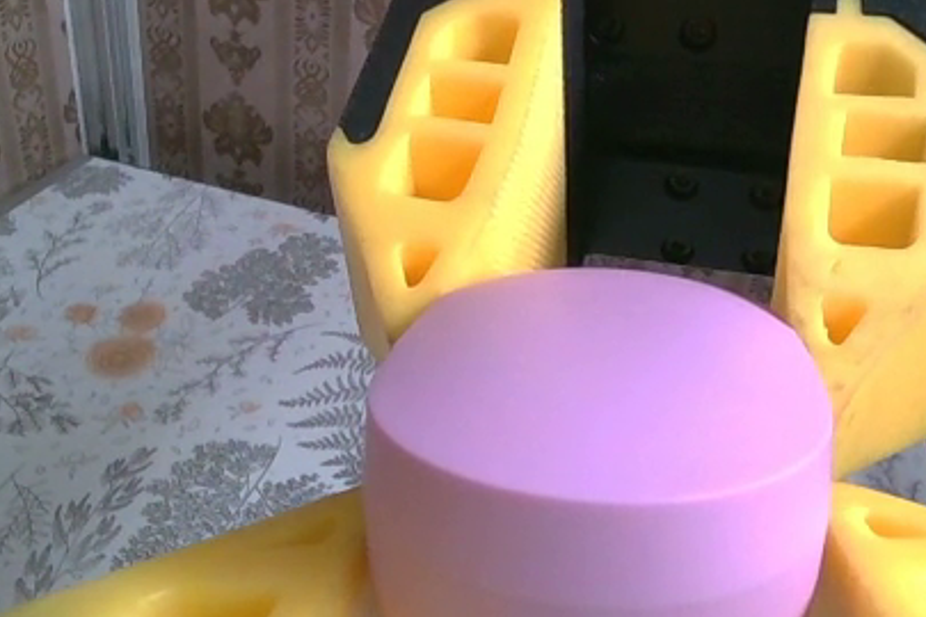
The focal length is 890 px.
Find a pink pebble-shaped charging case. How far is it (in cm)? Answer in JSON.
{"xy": [600, 469], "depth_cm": 6.3}
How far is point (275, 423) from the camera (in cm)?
53.7
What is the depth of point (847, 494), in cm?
8.4
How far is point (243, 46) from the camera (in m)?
0.766
